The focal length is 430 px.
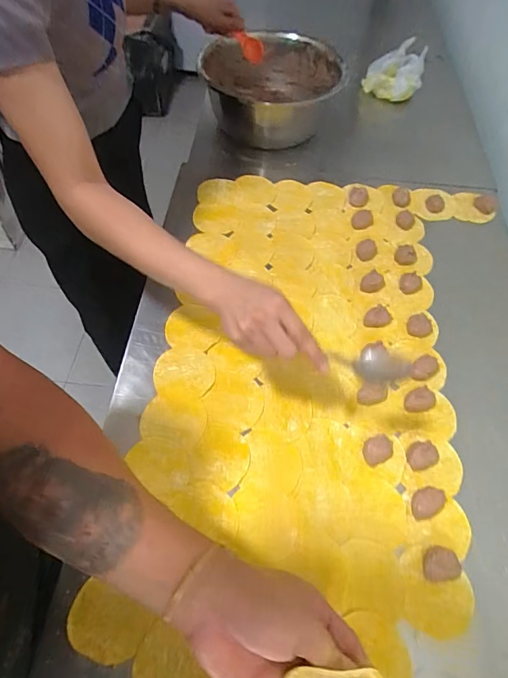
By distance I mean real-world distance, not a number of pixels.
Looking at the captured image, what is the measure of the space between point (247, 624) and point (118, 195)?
0.461m

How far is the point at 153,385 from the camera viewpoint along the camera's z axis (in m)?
0.580

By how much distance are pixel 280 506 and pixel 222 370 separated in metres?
0.194

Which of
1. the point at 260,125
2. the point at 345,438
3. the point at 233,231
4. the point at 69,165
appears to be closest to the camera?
the point at 69,165

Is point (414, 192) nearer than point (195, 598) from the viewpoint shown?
No

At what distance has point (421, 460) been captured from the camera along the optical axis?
1.708 feet

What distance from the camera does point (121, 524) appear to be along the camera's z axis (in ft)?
1.038

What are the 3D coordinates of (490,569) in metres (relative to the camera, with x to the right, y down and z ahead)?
(0.270, 0.263, 0.497)

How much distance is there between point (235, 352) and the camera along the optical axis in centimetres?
61.6

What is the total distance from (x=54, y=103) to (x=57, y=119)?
1.4 cm

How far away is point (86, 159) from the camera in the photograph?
1.597 feet

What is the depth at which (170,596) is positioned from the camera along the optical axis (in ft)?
1.024

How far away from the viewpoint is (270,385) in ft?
1.929

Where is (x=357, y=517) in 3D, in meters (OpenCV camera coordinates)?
(0.119, 0.204, 0.495)

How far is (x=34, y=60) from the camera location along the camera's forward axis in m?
0.410

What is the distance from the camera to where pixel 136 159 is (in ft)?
2.633

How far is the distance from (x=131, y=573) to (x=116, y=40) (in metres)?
0.615

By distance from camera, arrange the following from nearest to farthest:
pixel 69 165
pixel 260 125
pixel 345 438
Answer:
1. pixel 69 165
2. pixel 345 438
3. pixel 260 125

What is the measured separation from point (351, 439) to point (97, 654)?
0.357 meters

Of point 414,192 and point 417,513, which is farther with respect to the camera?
point 414,192

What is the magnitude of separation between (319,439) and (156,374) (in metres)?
0.235

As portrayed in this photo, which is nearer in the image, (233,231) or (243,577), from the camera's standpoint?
(243,577)

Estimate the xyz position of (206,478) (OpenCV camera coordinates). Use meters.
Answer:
(-0.057, 0.166, 0.510)
